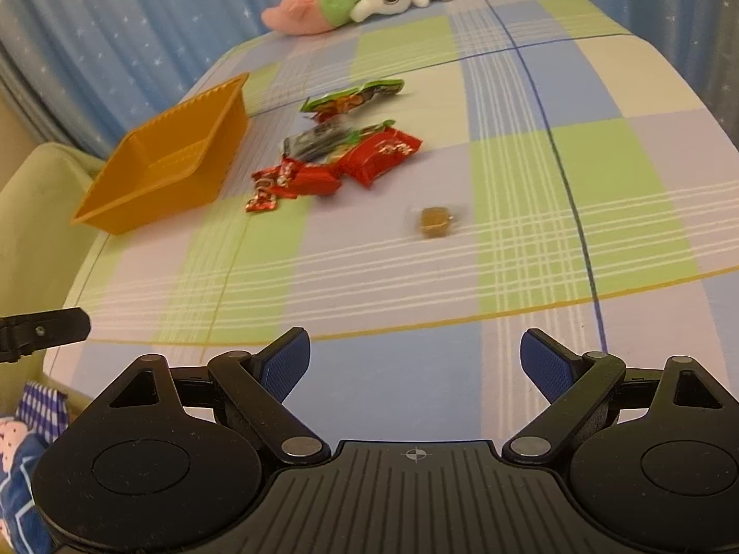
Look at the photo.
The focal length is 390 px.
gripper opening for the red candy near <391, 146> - 1.3 in
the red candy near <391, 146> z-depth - 13.1 in
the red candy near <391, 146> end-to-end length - 2.4 in
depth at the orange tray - 20.8 in
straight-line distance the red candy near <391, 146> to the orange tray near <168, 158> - 16.9 in
